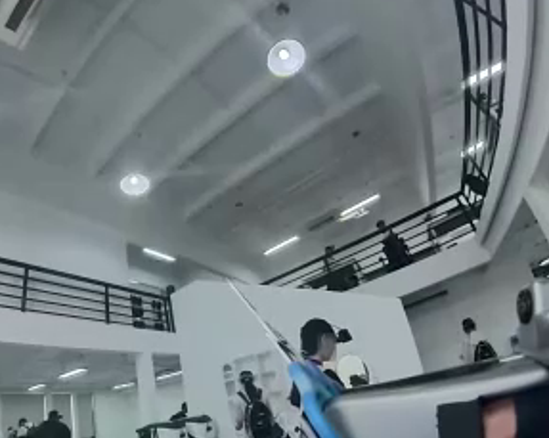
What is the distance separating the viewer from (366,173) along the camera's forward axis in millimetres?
6497

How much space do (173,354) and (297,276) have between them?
2.999 meters

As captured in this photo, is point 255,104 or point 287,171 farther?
point 287,171

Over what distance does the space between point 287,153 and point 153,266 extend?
3.475m

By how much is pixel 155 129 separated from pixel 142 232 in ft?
6.958

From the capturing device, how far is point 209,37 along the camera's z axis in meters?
3.698

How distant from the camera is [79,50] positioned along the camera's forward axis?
3.114 m

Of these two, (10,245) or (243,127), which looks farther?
(243,127)

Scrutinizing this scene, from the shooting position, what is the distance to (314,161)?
233.45 inches

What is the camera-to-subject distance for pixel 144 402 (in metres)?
3.593

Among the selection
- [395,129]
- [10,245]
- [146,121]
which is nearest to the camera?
[10,245]

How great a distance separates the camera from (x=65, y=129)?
3.775 meters

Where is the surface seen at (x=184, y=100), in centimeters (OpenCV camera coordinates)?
(-124.3, -184.7, 425.4)

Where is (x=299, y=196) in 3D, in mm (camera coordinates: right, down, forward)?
(536, -495, 6592)

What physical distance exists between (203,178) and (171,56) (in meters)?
2.370

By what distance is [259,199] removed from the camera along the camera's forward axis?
6.397 meters

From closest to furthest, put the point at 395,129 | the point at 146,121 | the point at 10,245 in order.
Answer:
the point at 10,245 < the point at 146,121 < the point at 395,129

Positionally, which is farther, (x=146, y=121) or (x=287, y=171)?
(x=287, y=171)

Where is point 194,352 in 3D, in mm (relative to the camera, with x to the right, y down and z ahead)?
(-1273, 2263, 4386)

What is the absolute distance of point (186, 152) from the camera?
15.941ft

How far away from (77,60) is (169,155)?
7.097 ft

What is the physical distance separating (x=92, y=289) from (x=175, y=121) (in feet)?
10.021

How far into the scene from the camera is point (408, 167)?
21.357 ft
